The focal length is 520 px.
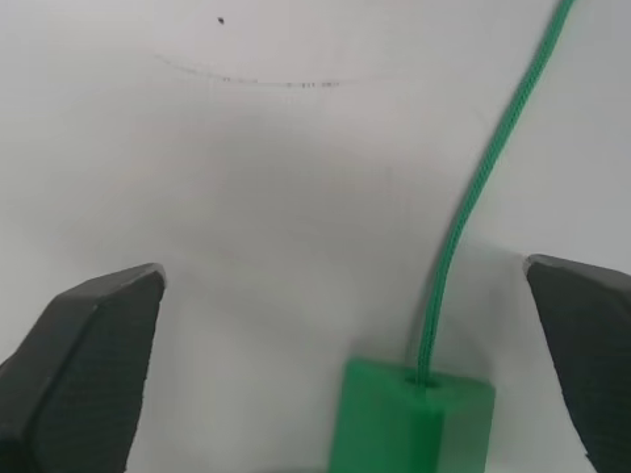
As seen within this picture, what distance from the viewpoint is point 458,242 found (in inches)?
4.51

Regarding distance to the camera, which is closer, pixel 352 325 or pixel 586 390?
pixel 586 390

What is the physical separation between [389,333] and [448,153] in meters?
0.042

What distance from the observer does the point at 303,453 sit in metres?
0.118

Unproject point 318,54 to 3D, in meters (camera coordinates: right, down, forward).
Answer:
(0.001, -0.042, 0.119)

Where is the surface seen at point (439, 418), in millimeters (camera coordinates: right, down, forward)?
(22, 32, 91)

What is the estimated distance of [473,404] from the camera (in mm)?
99

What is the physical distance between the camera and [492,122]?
0.377ft

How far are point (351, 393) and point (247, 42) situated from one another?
0.274 feet

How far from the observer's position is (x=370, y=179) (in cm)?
11.9

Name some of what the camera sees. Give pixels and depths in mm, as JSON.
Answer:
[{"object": "green block", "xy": [410, 464], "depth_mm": 91}]

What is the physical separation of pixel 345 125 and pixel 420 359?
0.055m

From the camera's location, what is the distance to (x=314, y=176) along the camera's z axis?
0.121 metres

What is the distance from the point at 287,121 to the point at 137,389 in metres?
0.068

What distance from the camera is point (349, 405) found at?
0.110 m

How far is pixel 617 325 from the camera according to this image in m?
0.073

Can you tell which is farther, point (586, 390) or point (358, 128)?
point (358, 128)
